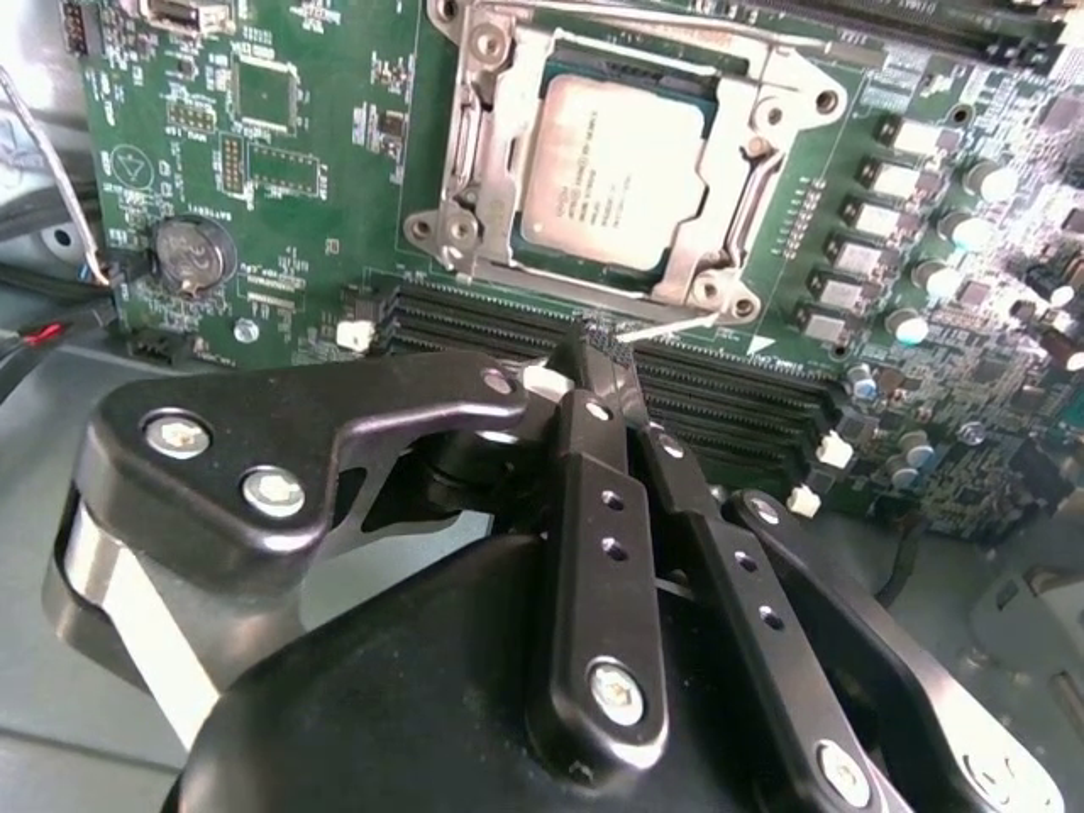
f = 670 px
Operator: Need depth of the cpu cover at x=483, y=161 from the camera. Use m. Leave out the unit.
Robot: 0.171
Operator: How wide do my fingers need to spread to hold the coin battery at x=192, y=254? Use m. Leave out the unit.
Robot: 0.024
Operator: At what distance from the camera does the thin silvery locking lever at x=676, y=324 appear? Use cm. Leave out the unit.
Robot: 19.4
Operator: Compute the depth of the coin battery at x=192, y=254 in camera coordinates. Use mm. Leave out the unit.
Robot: 196
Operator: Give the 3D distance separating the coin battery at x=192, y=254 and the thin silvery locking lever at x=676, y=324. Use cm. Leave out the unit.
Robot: 14.3
